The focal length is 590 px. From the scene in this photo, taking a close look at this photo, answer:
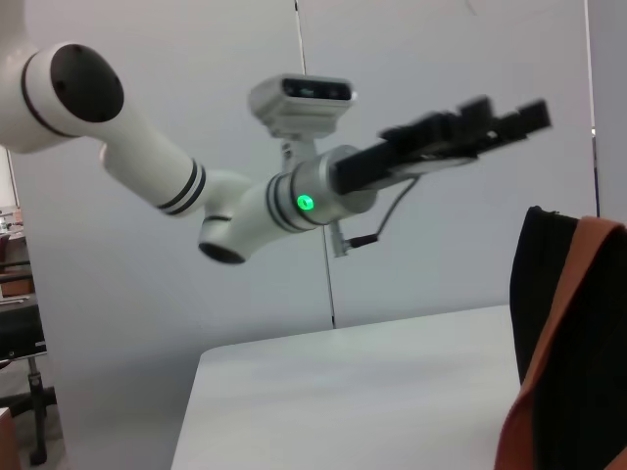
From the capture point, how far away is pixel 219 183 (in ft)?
1.779

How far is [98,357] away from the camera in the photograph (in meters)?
0.811

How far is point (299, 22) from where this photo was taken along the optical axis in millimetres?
786

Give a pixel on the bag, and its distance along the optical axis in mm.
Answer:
[550,294], 322 mm

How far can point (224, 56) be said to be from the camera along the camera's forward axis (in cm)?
78.1

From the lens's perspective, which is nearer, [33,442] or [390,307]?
[390,307]

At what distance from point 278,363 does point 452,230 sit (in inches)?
12.48

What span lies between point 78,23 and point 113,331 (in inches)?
15.79

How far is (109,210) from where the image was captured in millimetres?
787

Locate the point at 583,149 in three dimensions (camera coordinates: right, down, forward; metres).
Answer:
(0.375, -0.124, 0.853)

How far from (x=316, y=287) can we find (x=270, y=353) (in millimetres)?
126

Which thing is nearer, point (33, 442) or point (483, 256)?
point (483, 256)

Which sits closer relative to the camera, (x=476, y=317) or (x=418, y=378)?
(x=418, y=378)

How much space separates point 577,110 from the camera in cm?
84.4

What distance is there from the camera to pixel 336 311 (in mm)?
845

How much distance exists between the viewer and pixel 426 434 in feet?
1.649

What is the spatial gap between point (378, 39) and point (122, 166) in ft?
1.472

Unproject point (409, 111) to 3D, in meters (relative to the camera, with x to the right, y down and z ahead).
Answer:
(0.123, -0.173, 0.819)
